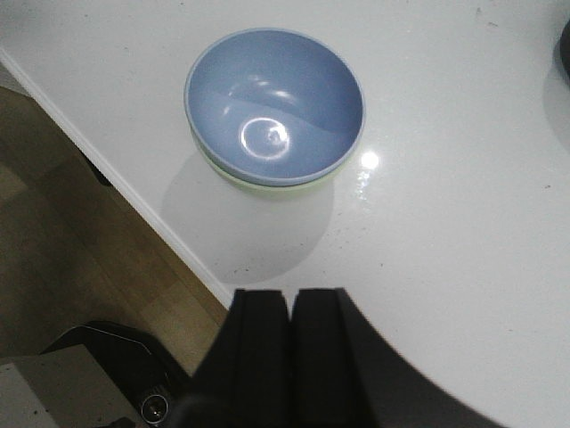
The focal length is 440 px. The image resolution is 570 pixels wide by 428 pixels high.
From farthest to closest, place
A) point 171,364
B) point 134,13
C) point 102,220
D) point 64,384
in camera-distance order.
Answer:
1. point 102,220
2. point 171,364
3. point 64,384
4. point 134,13

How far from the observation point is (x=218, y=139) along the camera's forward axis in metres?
0.352

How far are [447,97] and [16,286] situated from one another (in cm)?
109.5

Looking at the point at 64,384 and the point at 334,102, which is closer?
the point at 334,102

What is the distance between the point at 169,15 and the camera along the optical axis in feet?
1.496

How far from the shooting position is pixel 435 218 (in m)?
0.370

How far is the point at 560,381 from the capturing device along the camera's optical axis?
0.318m

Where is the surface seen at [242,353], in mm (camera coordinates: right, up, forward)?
(-8, -29, 86)

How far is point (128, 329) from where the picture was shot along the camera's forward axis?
1.036 meters

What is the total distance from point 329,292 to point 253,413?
0.143 ft

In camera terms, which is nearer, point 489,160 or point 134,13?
point 489,160

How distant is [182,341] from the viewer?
1.052 meters

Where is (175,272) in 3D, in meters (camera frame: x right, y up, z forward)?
(-0.273, -0.175, 1.122)

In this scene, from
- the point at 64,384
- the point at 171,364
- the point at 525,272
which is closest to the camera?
the point at 525,272

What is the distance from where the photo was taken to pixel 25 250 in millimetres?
1132

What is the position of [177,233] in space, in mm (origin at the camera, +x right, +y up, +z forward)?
(-84, -24, 355)

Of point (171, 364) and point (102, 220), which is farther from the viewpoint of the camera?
point (102, 220)

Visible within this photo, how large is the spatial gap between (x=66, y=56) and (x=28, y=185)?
0.925 metres

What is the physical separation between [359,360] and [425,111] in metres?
0.376

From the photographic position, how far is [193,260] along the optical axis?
0.346m

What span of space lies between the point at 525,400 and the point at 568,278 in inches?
4.16

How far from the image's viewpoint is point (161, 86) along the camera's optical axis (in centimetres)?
41.6

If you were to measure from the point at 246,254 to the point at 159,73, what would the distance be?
0.662ft
